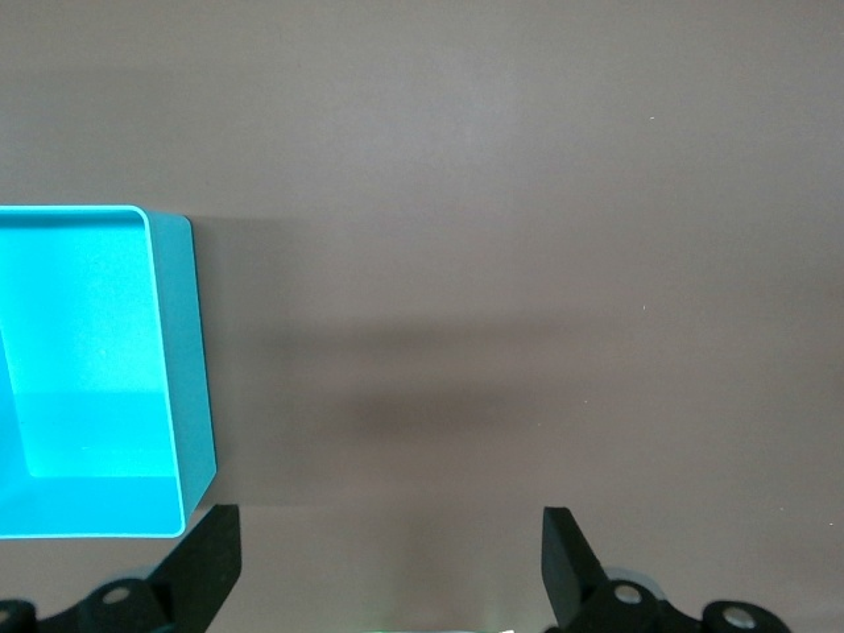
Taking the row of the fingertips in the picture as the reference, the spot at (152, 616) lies below it.
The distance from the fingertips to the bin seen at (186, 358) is 0.412 meters.
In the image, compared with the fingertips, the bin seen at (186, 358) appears higher.
